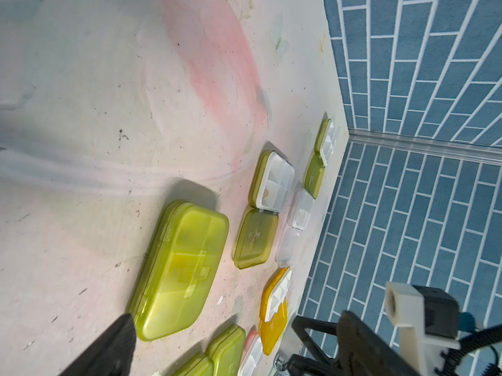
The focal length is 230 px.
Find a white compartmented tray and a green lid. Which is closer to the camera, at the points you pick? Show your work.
White compartmented tray: at (272, 192), depth ≈ 29.5 cm
Green lid: at (179, 267), depth ≈ 17.9 cm
Comparison: 17.9 < 29.5
Closer to the camera: green lid
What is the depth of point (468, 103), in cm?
48.8
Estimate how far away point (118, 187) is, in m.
0.142
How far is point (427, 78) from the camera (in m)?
0.458
